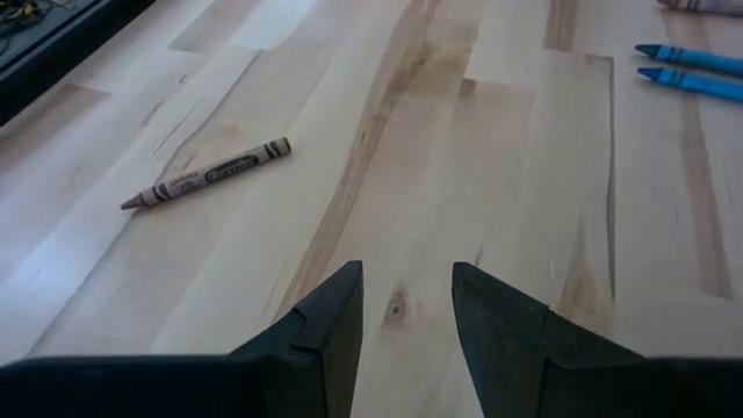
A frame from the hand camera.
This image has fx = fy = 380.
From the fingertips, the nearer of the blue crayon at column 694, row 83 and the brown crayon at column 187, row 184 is the brown crayon.
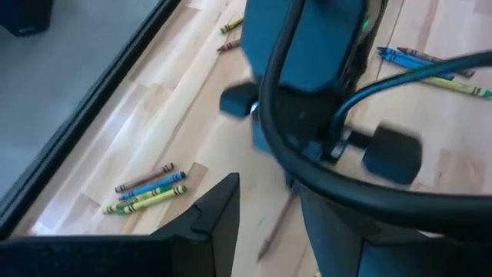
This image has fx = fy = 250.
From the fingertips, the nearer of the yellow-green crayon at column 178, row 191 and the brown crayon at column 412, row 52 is the yellow-green crayon.
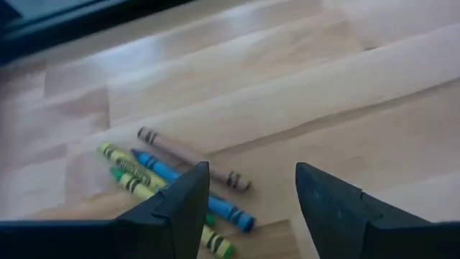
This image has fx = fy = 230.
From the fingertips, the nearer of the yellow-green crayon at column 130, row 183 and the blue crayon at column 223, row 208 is the blue crayon.
